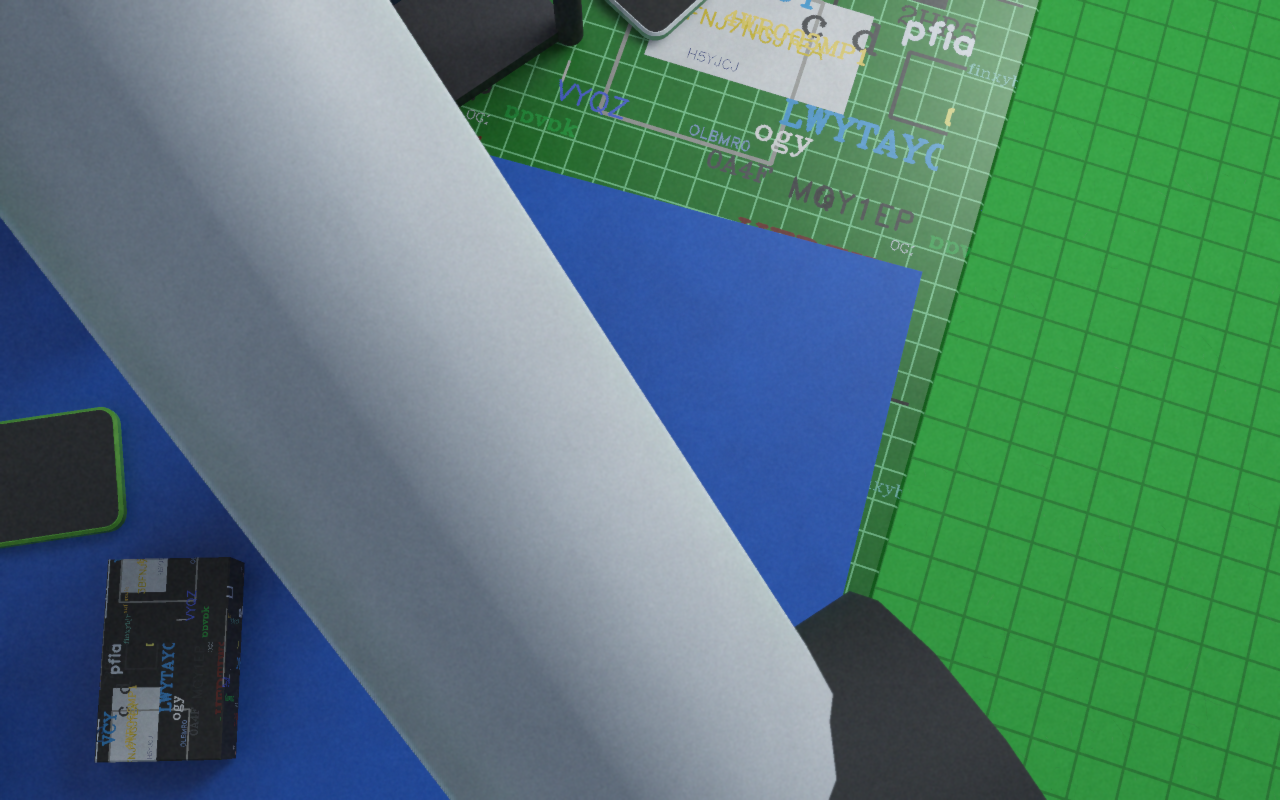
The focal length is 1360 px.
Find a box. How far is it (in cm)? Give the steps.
Position in the image: (170, 660)
Edges: (165, 760), (174, 558)
Apparent span = √((174 − 165)² + (760 − 558)²) = 202 px
Real span ≈ 10.0 cm
Distance = focal length × real span ÷ apparent span = 1360 × 10.0 ÷ 202 = 67.3 cm
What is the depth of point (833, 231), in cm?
76.9
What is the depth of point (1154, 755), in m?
1.46
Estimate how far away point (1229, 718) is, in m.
1.47
